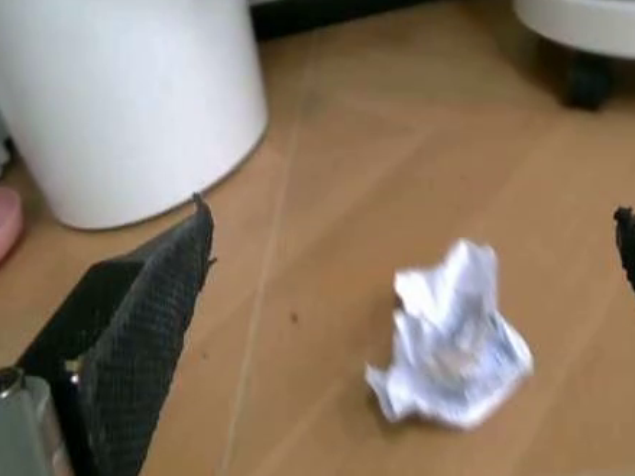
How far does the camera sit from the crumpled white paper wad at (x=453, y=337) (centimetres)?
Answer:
35.5 cm from the camera.
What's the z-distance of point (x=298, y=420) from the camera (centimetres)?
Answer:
Roughly 39.1 cm.
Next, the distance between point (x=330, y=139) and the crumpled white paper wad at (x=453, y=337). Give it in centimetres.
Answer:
Close to 36.9 cm.
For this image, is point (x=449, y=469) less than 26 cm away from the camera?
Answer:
No
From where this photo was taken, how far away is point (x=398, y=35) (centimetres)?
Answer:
Roughly 87.1 cm from the viewpoint.
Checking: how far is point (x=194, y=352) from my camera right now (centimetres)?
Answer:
47.0 cm, roughly.
